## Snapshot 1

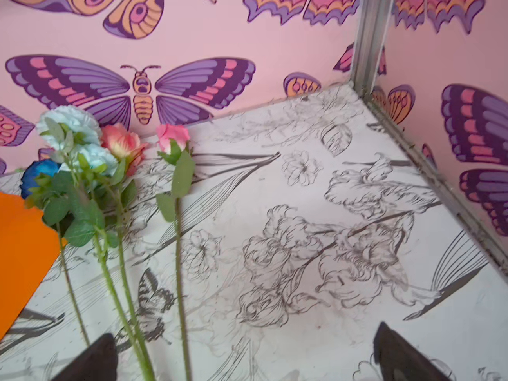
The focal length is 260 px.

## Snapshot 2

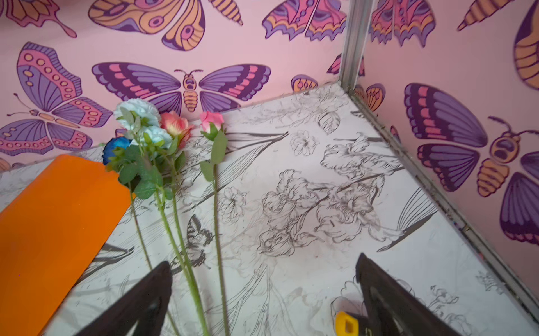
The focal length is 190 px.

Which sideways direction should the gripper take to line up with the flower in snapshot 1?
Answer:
left
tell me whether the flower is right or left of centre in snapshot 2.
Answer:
left
